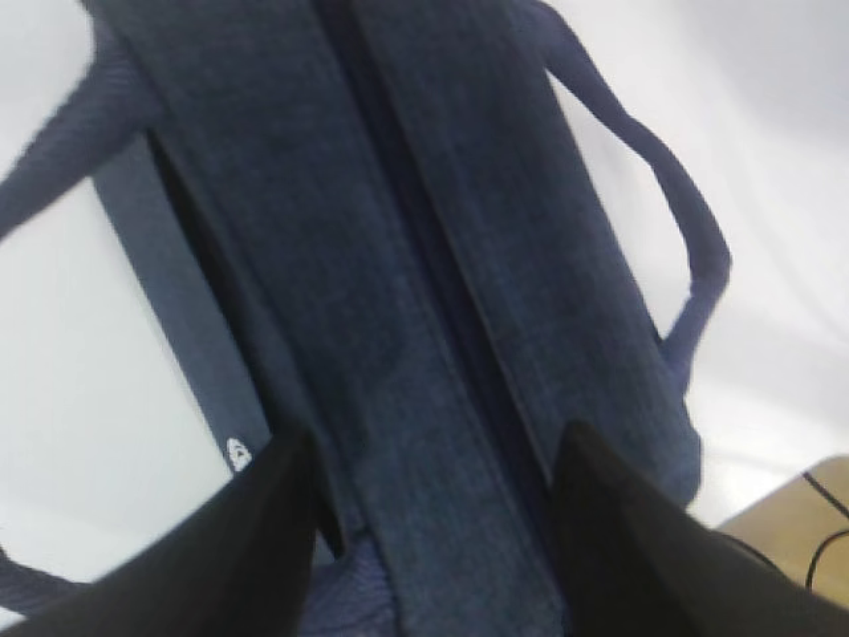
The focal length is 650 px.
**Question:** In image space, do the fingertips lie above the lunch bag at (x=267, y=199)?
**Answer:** No.

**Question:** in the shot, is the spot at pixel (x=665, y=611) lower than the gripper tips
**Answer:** Yes.

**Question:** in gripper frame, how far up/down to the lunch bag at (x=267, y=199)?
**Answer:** It's 47mm up in the gripper's frame.

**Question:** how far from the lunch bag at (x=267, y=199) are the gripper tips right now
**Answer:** It measures 67mm.

